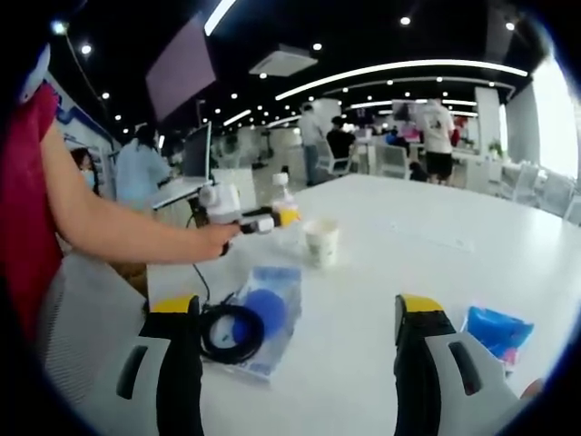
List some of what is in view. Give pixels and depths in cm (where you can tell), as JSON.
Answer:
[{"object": "blue packet", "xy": [499, 331]}, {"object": "paper cup", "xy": [320, 242], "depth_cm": 34.9}, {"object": "black coiled cable", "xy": [231, 333]}, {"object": "clear bag", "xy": [263, 318]}, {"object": "long white table", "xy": [436, 263], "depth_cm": 30.7}]

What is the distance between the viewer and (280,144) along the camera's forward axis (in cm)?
496.6

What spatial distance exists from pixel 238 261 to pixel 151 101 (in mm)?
1068

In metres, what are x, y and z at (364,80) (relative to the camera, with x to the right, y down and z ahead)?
(1.904, -3.650, 4.085)

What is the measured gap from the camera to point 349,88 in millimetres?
4570

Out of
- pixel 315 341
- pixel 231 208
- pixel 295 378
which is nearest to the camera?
pixel 295 378

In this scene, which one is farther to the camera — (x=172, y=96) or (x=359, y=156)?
(x=359, y=156)

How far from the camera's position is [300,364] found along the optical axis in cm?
18.7

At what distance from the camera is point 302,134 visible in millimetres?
3501

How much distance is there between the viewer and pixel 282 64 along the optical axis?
102.94 inches

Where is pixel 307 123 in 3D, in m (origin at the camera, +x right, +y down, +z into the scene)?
(0.238, -1.727, 3.371)

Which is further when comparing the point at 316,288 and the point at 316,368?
the point at 316,288

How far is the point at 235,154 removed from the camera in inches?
193.79

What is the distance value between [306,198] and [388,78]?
5170mm

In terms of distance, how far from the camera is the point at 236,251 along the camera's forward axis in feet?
1.56

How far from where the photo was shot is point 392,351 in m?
0.17

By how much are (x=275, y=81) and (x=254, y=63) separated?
4.976ft

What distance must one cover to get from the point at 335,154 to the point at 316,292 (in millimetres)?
2826
